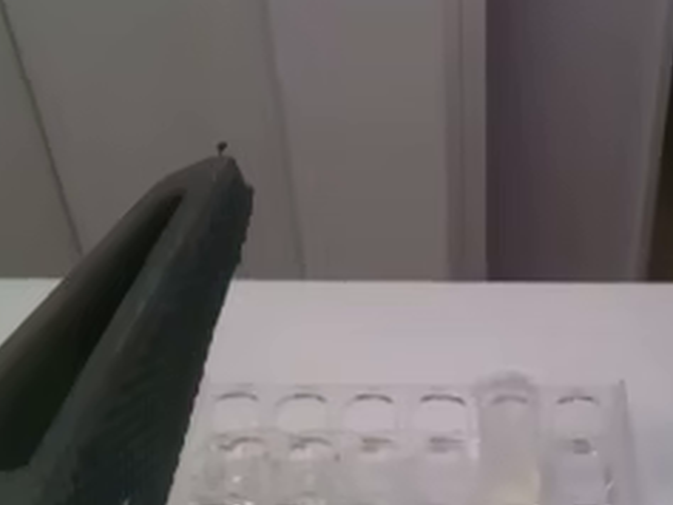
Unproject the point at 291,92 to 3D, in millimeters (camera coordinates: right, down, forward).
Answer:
(-60, -237, 1394)

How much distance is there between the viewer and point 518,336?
626 millimetres

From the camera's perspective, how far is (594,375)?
0.59m

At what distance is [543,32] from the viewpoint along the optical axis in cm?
126.6

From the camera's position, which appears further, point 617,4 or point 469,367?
point 617,4

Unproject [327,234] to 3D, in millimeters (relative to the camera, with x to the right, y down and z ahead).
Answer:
(-7, -30, 1523)

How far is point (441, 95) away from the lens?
1152 mm

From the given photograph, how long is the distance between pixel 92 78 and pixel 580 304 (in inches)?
43.40

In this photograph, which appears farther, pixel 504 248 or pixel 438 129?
pixel 504 248

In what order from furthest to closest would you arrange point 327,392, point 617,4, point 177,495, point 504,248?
1. point 504,248
2. point 617,4
3. point 327,392
4. point 177,495

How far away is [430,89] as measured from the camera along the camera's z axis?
1.17 meters

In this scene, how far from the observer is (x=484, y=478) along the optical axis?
0.45 metres

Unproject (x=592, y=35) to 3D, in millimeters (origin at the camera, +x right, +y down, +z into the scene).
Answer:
(352, -301, 1230)

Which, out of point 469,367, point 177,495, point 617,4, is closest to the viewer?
point 177,495

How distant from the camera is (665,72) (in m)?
1.23

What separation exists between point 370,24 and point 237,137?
41.2 centimetres

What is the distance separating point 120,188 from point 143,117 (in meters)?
0.17

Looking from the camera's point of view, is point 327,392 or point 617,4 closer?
point 327,392

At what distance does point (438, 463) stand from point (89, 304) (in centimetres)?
39.3

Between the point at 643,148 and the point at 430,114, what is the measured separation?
344mm

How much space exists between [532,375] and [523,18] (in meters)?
0.80

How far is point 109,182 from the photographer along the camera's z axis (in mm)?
1677

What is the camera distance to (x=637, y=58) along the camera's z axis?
3.990 feet
